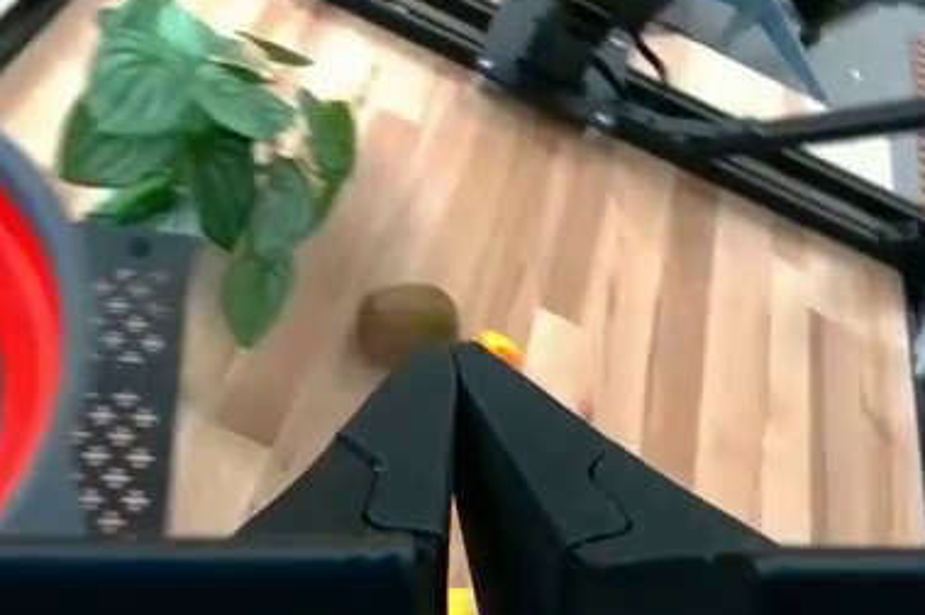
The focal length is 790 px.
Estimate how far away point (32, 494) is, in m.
0.20
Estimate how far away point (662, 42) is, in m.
0.76
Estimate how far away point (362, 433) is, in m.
0.08
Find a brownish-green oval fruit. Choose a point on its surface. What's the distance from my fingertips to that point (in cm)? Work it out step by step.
Where the fingertips would meet: pixel (449, 391), depth ≈ 11.0 cm
Brownish-green oval fruit: pixel (406, 320), depth ≈ 48.0 cm
Ahead = object depth - fingertip depth = 48.0 - 11.0 = 37.0 cm
Right of the fingertips ≈ 0.8 cm
Down from the fingertips ≈ 2.2 cm
Distance = sqrt(ahead^2 + right^2 + down^2) = sqrt(37.0^2 + 0.8^2 + 2.2^2) = 37.1 cm
